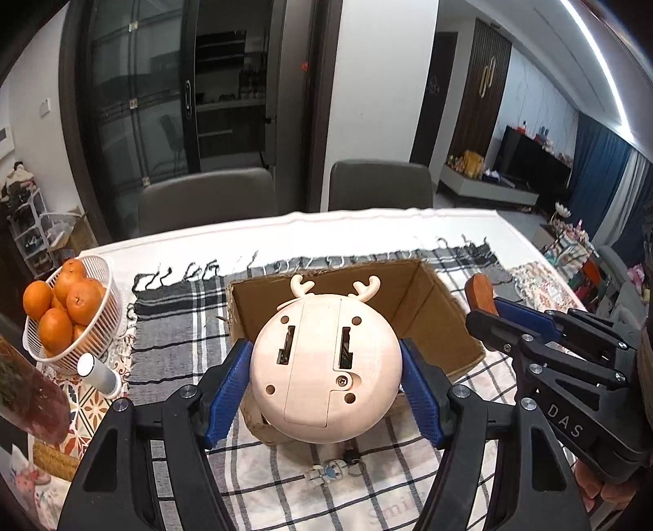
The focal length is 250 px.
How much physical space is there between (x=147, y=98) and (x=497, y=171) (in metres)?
3.663

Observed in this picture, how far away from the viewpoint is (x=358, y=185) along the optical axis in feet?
2.221

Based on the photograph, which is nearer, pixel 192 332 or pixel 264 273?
pixel 192 332

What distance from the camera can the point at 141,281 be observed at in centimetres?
41.2

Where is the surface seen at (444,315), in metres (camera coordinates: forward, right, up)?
(0.267, 0.141, -0.045)

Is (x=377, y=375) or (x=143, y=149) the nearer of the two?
(x=377, y=375)

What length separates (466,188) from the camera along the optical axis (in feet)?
7.293

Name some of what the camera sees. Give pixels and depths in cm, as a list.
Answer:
- round antlered pink toy (325, 364): 9.4 cm

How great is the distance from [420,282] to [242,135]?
315.7 centimetres

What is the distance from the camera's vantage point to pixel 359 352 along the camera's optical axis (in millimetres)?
95

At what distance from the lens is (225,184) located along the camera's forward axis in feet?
1.787

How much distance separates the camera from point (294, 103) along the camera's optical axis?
1.222 meters

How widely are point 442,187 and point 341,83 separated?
199.7 centimetres

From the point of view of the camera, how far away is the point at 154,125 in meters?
0.948

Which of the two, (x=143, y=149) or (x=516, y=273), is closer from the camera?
(x=516, y=273)

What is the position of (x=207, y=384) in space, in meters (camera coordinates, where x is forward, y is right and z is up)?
(0.078, -0.042, -0.039)

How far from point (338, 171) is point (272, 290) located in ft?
1.657

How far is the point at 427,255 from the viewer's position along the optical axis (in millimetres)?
550
